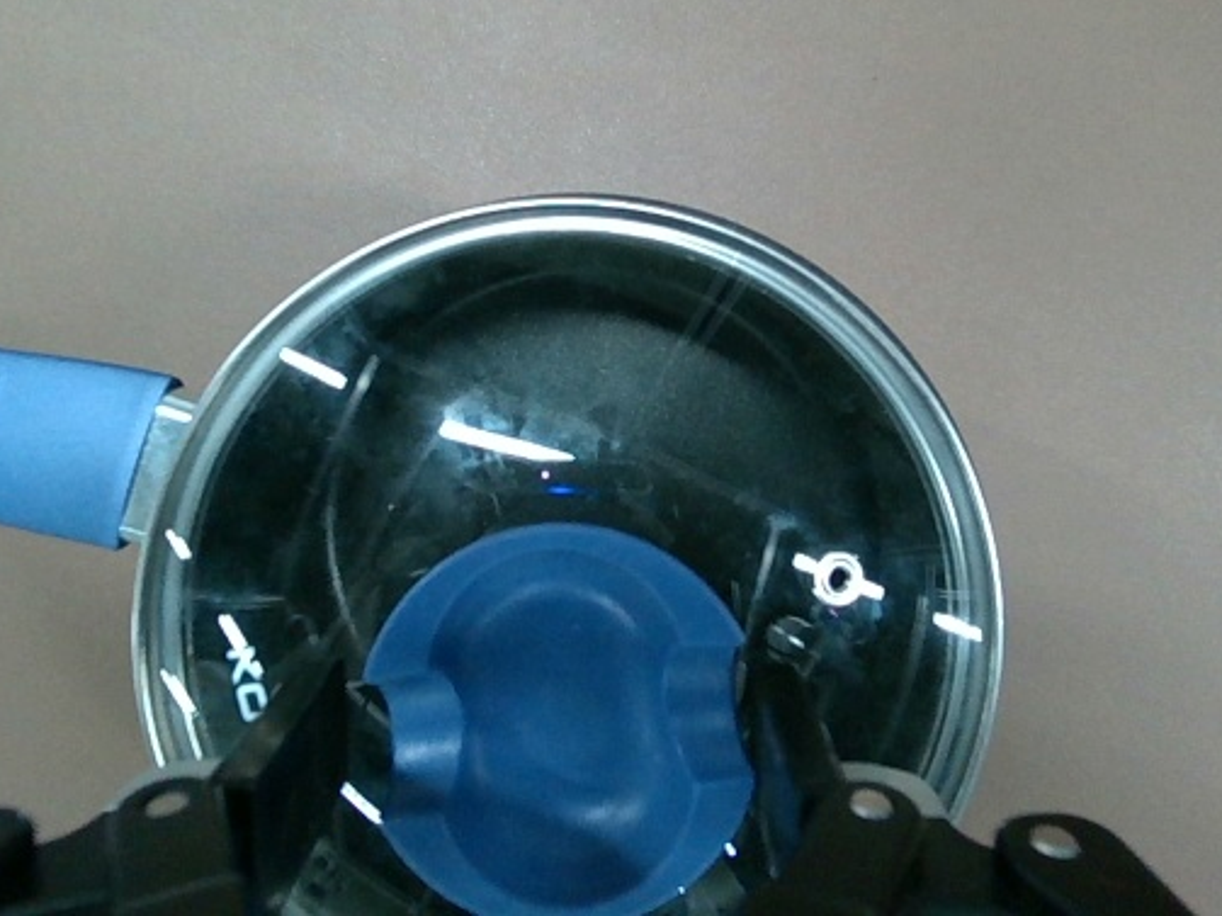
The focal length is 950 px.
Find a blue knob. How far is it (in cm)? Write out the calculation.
Pixel: (552, 725)
Edge pixels: (391, 733), (735, 709)
Span in the image = √((735 - 391)² + (733 - 709)²) = 345 px
Actual span ≈ 5.2 cm
Depth = focal length · actual span / span in the image = 950 · 5.2 / 345 = 14.3 cm
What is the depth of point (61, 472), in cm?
19.7
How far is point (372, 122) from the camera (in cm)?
27.4
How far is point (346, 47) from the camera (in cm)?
27.3
